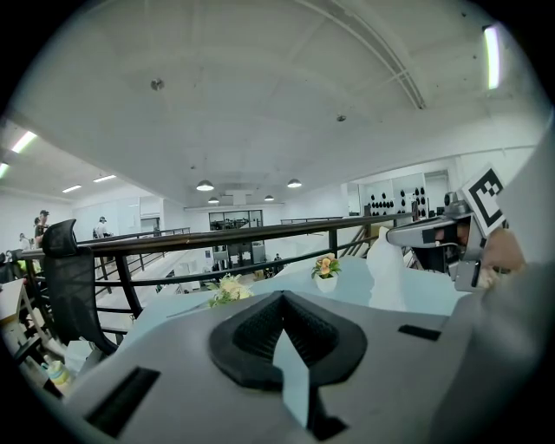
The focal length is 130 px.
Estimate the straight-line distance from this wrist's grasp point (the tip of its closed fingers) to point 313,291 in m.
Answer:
0.440

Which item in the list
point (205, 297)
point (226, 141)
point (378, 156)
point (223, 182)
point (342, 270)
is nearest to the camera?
point (205, 297)

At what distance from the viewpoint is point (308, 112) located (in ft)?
7.790

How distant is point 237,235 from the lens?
25.87 inches

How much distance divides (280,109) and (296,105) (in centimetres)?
34.6

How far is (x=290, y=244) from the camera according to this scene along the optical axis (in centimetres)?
621.2

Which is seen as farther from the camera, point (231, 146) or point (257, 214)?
point (257, 214)

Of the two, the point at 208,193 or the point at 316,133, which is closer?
the point at 316,133

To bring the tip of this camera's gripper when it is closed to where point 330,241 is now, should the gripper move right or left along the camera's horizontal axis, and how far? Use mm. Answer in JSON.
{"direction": "right", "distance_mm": 387}

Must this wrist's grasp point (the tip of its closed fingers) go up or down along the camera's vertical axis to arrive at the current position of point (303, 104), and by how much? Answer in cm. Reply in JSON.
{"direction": "up", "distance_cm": 258.9}

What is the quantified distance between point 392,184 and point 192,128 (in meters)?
6.251

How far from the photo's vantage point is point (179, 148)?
2.729m

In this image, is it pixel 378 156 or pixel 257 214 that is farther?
pixel 257 214

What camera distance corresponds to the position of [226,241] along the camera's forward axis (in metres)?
0.639

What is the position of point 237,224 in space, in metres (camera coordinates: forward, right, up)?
(6.283, -2.099, 0.028)

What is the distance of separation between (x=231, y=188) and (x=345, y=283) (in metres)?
6.119

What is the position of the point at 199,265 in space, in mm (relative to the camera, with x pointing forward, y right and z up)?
(5807, -4046, -2064)

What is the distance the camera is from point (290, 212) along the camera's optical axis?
6.237 metres

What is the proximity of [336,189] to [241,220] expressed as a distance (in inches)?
178.60

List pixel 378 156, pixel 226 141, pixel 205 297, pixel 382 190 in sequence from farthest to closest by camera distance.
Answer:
pixel 382 190 > pixel 226 141 > pixel 378 156 > pixel 205 297

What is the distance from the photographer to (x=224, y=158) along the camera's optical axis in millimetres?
3741

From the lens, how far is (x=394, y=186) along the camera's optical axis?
3.688 meters

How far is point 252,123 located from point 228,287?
3429 millimetres

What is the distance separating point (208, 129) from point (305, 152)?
3.003 metres

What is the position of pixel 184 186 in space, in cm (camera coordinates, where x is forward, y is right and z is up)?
(455.8, -391.0, 159.4)

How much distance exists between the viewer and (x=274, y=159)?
433.3cm

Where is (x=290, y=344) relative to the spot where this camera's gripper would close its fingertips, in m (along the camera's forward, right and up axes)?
(0.133, 0.016, -0.229)
